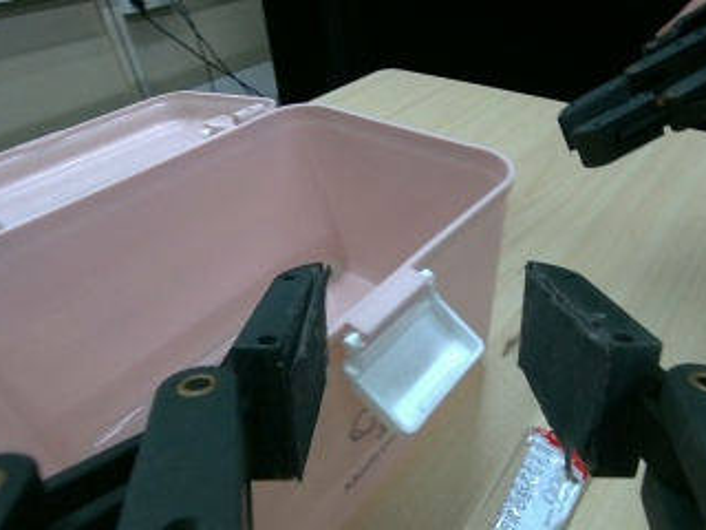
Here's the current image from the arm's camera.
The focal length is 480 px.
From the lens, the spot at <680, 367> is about 6.6 centimetres away.
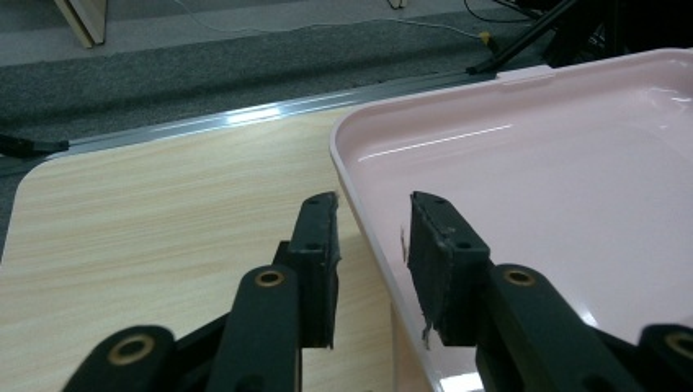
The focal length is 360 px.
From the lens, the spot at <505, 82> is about 19.3 centimetres away.
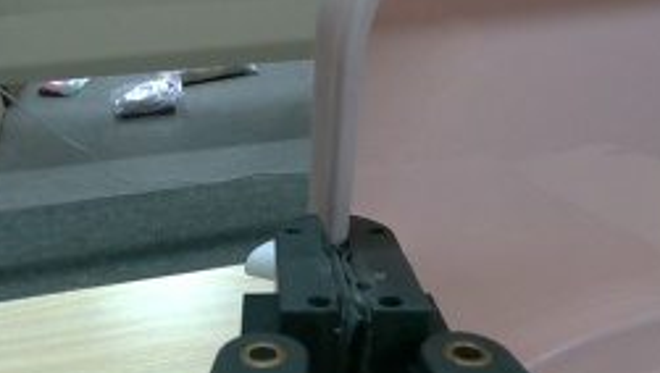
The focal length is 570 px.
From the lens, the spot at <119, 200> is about 152.8 centimetres away.
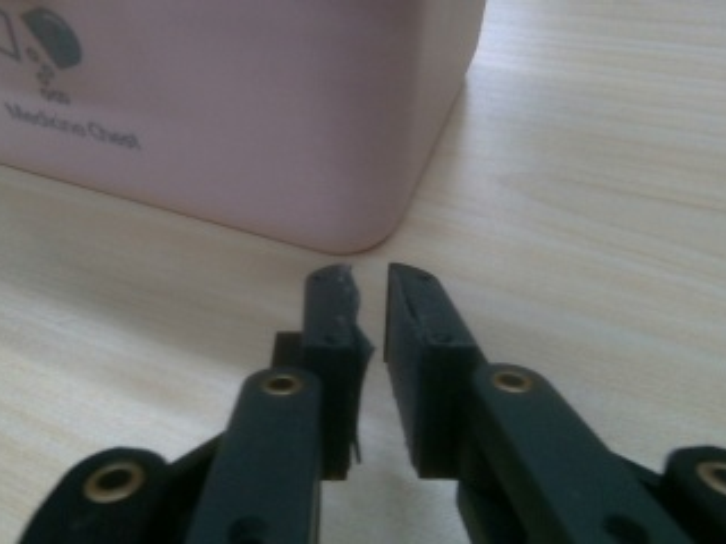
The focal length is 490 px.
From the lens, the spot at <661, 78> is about 21.3 centimetres away.
